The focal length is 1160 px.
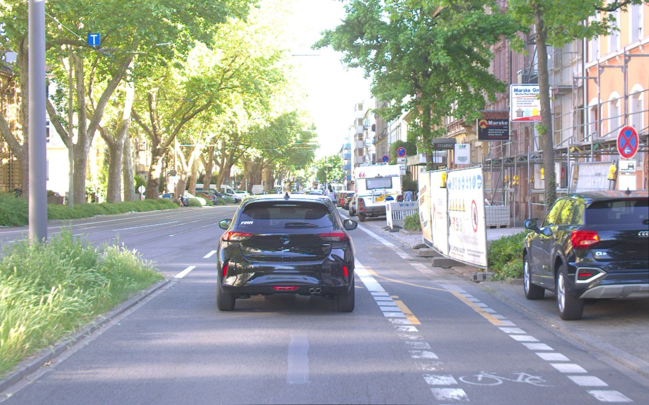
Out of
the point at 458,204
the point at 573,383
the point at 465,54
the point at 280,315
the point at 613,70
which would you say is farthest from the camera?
the point at 465,54

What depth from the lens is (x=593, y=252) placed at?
1327 cm

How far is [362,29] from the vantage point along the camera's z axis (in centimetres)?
3920

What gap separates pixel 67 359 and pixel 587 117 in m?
30.0

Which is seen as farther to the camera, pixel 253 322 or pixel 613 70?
pixel 613 70

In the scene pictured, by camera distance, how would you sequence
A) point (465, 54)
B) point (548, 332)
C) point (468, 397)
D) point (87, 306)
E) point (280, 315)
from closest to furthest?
1. point (468, 397)
2. point (87, 306)
3. point (548, 332)
4. point (280, 315)
5. point (465, 54)

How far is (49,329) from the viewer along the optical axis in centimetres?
1073

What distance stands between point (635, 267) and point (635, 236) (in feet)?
1.17

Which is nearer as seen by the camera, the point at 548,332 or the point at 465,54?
the point at 548,332

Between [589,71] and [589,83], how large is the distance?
1.15ft

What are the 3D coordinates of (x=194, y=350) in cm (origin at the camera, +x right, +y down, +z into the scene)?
(-122, 143, 1099)

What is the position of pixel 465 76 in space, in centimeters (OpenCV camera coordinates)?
(471, -396, 3791)

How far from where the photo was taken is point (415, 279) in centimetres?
2023

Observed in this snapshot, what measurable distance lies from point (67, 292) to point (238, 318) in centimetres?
200

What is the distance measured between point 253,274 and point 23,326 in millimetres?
3800

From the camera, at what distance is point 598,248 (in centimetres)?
1318

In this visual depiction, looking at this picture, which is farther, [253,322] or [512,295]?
[512,295]

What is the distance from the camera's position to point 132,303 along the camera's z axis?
14.7 metres

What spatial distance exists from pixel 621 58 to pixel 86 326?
24.2 meters

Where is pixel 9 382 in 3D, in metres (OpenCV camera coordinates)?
(-2.33, 1.36, 8.63)

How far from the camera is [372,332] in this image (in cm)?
1237

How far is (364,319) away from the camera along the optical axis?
536 inches

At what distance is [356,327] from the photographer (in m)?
13.1
